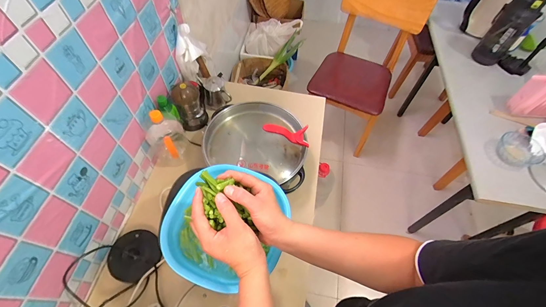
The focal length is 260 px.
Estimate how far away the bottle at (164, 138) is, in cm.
90.3
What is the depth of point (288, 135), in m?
0.842
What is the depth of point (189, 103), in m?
0.989
